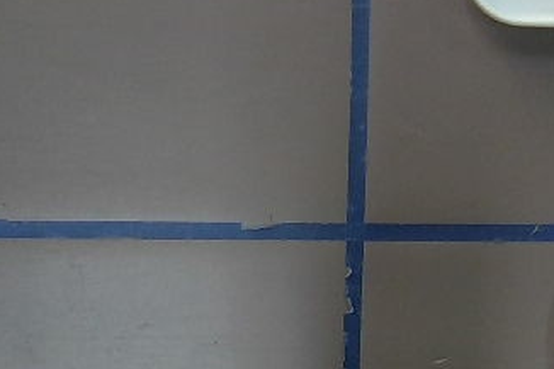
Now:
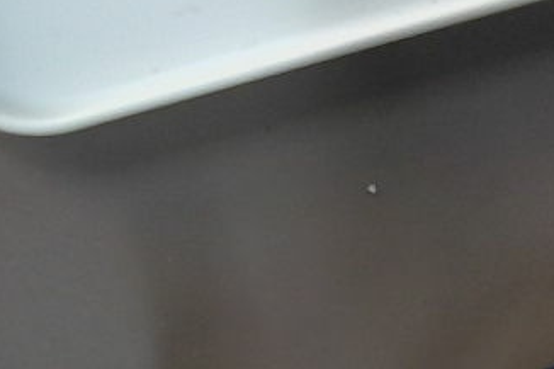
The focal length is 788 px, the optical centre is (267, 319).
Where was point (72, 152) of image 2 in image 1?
[508, 37]
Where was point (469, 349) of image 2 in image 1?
out of view
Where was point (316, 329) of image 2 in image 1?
out of view
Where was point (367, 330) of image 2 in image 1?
out of view
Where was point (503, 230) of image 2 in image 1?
out of view
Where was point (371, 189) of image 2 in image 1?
out of view
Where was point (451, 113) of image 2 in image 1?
out of view
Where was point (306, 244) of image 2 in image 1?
out of view
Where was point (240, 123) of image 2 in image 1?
out of view
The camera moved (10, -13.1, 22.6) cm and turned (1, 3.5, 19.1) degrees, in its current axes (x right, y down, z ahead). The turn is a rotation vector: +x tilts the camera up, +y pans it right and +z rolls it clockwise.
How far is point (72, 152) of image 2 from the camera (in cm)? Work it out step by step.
In image 1: (508, 37)
Lens distortion: small
Corrected for the turn = (508, 37) rotated by (-1, -3.5, -19.1) degrees = (355, 2)
Parallax in x = 355 - 72 = 283 px
Pixels from centre = 355 - 267 = 88 px
Depth = (focal length · move right - pixels from centre · move ahead) / parallax = (788 · 10 - 88 · 22.6) / 283 = (7880 - 1988.8) / 283 = 5891.2 / 283 = 20.8 cm
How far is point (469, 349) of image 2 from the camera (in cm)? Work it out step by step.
In image 1: out of view, so can't triangulate
Estimated depth ≈ 22.6 cm
